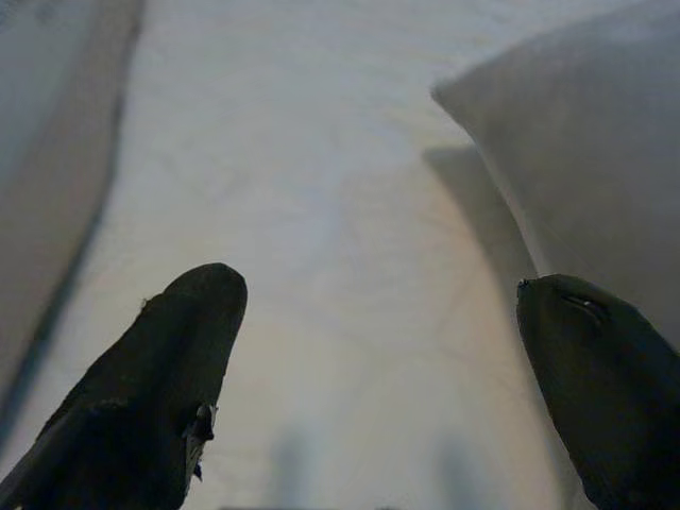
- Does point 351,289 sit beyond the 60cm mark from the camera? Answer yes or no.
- No.
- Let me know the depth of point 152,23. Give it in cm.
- 59.2cm.
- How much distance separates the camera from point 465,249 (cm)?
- 31.2cm.
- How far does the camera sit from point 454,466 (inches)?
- 8.9in.
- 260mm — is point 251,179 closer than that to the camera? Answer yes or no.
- No.
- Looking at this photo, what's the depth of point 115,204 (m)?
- 0.358m.
